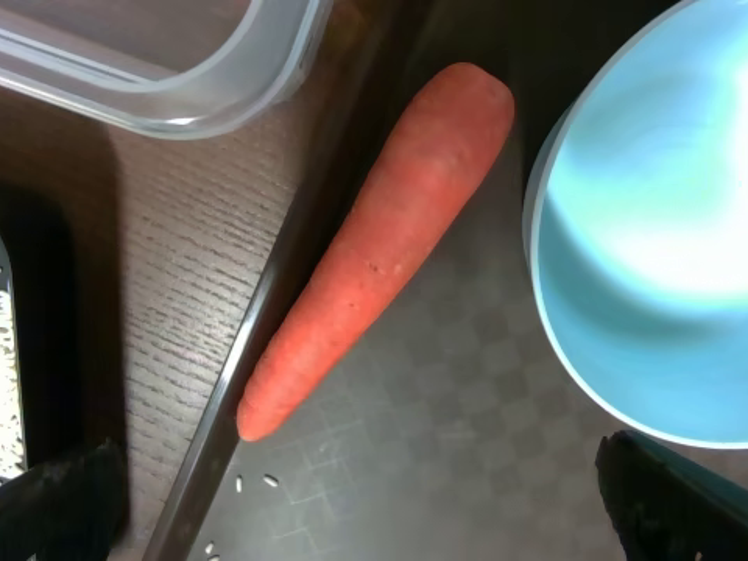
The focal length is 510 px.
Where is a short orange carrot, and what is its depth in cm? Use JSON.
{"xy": [374, 256], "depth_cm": 14.6}
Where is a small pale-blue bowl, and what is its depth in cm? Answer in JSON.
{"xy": [703, 234], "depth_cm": 16.9}
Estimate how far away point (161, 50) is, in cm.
15.9
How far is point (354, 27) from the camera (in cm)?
15.5
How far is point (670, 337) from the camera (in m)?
0.177
